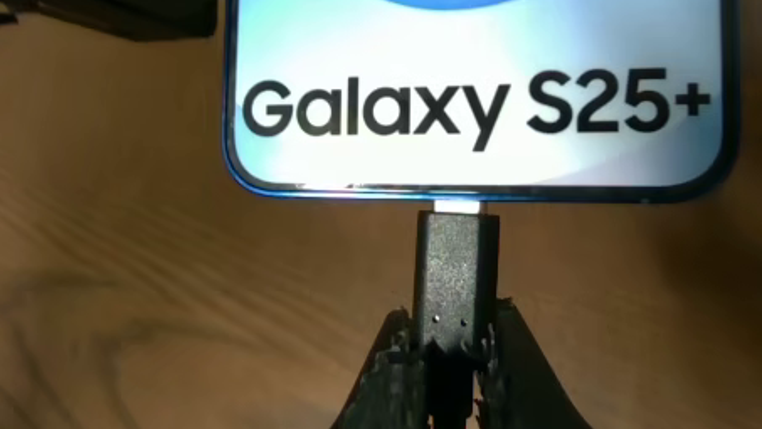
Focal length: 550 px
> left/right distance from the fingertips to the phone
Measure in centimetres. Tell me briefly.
Around 0.6cm right.
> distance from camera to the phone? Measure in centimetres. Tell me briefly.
Close to 7.5cm.
